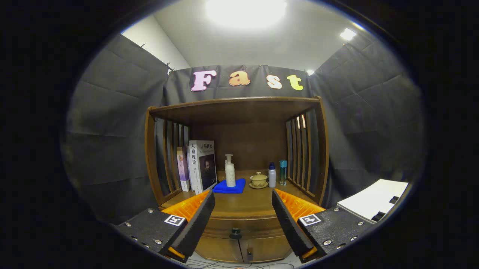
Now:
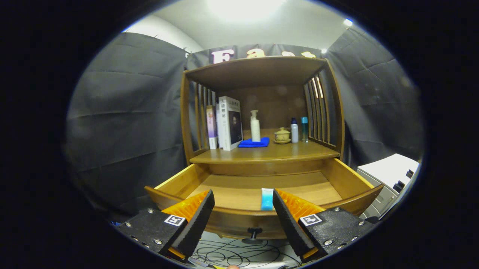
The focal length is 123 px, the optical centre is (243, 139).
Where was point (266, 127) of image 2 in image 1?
[242, 169]
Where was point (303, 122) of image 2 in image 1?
[282, 166]
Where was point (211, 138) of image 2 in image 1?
[182, 181]
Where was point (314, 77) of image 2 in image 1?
[299, 116]
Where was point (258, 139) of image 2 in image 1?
[233, 184]
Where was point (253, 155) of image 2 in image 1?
[226, 210]
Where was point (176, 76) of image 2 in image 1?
[154, 97]
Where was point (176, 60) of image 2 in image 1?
[156, 77]
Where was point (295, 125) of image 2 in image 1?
[273, 171]
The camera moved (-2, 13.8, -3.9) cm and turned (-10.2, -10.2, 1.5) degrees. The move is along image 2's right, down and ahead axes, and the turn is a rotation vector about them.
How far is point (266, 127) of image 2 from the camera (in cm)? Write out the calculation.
Same point in image 1: (242, 169)
Lens distortion: too large to triangulate
Estimated depth ≈ 69.6 cm
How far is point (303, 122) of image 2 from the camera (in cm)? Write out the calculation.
Same point in image 1: (282, 166)
Lens distortion: too large to triangulate
Estimated depth ≈ 56.0 cm
